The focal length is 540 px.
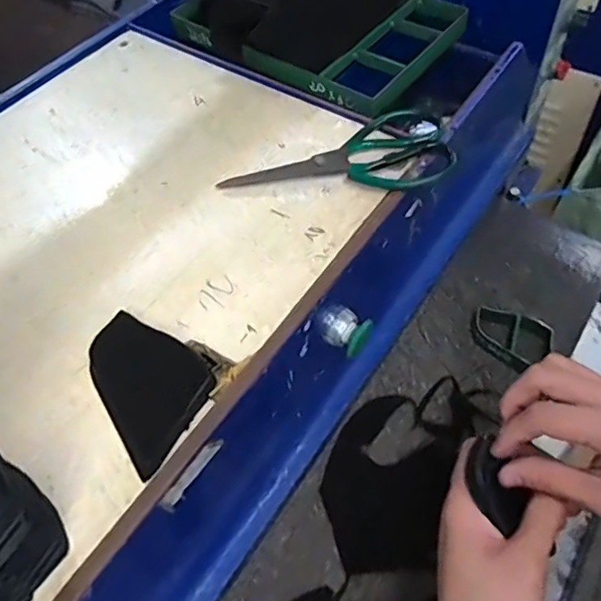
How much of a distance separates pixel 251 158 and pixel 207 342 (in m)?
0.194

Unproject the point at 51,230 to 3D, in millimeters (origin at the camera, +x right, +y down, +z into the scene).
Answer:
(-221, -63, 478)

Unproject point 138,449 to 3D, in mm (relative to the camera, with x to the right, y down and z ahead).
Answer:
(-106, 96, 374)

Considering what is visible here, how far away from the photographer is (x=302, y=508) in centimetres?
64.3

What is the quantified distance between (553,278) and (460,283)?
0.141 m

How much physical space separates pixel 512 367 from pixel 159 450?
1.644 feet

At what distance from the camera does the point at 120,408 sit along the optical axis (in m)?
0.387

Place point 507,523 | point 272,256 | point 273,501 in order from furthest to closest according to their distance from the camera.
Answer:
point 273,501, point 272,256, point 507,523

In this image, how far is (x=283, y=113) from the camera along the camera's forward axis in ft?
1.761

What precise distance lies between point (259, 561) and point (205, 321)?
13.02 inches

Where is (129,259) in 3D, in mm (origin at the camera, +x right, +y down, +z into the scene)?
(-144, -36, 454)

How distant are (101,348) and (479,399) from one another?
18.53 inches

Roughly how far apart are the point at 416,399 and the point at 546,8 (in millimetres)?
510

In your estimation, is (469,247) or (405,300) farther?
(469,247)

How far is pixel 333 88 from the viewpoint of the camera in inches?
21.10

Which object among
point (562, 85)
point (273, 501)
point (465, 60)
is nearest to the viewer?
point (273, 501)

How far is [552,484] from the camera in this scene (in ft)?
1.146

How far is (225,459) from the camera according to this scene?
1.846ft

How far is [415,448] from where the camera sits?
66.3 cm

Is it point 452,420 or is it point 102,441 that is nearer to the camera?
point 102,441

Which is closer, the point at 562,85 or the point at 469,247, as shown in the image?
the point at 469,247

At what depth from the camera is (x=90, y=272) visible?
0.448m

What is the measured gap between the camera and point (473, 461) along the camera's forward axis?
1.201 feet
